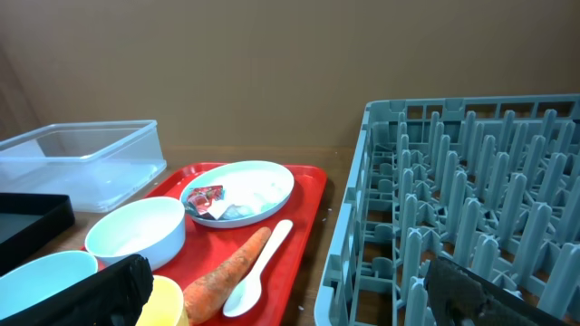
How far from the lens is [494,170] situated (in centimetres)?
34.9

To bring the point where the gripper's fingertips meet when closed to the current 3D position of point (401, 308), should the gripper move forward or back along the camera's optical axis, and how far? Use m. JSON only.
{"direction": "forward", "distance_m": 0.173}

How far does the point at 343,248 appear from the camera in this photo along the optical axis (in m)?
0.222

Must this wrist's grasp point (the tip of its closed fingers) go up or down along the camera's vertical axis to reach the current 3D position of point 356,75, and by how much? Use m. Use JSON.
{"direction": "up", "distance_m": 0.198}

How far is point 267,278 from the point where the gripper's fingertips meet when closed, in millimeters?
247

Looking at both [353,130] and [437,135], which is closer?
[437,135]

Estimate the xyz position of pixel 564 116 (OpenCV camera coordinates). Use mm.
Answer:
(455, -76, 479)

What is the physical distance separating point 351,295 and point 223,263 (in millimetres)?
138

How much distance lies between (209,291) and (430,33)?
50.7 cm

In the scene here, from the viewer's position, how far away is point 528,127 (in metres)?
0.463

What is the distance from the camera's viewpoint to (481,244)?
224 mm

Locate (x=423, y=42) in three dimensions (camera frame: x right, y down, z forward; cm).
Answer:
(23.3, -20.5, 49.8)

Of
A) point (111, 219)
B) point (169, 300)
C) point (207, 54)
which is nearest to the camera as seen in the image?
point (169, 300)

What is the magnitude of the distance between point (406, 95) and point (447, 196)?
0.780 ft

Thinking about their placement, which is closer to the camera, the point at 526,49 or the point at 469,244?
the point at 469,244

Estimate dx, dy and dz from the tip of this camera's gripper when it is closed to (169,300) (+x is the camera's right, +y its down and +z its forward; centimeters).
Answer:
(-9.2, 7.3, 13.4)

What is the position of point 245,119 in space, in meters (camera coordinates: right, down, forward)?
(-0.094, -0.095, 0.661)

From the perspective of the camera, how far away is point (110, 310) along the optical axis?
0.076 metres

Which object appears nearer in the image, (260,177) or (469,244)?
(469,244)

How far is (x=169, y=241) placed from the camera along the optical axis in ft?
1.138

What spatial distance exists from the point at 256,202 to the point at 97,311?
390 millimetres

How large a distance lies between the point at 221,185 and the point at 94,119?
51.0 centimetres

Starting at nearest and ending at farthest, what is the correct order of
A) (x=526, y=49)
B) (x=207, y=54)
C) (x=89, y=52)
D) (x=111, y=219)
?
(x=111, y=219)
(x=526, y=49)
(x=207, y=54)
(x=89, y=52)

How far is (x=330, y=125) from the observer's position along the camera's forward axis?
0.612 m

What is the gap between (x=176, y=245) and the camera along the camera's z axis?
1.185 ft

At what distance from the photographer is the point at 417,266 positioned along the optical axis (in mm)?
246

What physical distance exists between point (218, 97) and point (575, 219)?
606mm
